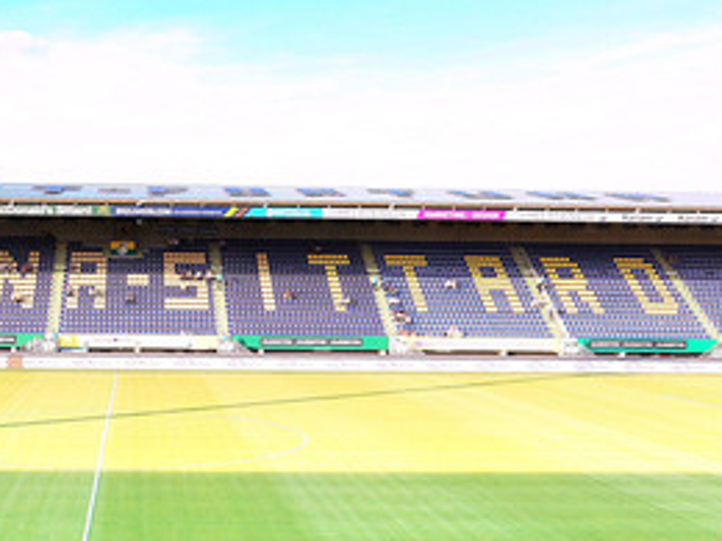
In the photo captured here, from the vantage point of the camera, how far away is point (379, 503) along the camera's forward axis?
2222 centimetres

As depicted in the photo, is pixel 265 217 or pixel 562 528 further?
pixel 265 217

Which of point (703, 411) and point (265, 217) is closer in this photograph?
point (703, 411)

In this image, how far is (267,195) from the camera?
65.0m

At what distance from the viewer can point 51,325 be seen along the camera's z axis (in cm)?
5506

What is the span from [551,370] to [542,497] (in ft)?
102

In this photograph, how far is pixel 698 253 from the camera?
69.1 meters

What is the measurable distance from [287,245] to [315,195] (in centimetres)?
382

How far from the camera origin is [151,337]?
5537cm

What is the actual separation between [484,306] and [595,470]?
34.6 metres

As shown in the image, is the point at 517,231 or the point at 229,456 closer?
the point at 229,456

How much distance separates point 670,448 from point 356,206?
30.3 meters

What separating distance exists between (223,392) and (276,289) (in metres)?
19.8

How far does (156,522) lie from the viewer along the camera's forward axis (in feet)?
64.8

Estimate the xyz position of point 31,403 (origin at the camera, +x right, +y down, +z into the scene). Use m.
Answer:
(-12.09, 4.90, 36.48)

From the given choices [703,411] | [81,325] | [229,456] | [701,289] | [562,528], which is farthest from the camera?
[701,289]

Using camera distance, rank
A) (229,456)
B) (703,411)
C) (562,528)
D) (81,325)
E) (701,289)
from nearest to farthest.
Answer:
(562,528) → (229,456) → (703,411) → (81,325) → (701,289)

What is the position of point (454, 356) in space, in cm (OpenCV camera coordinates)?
(466, 466, 5693)

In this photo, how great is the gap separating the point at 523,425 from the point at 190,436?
36.0 ft

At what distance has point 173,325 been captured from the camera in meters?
56.7

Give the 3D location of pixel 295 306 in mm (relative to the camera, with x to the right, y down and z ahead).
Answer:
(-3882, 2110, 59859)

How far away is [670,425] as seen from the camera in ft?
117

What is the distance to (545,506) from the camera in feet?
74.5
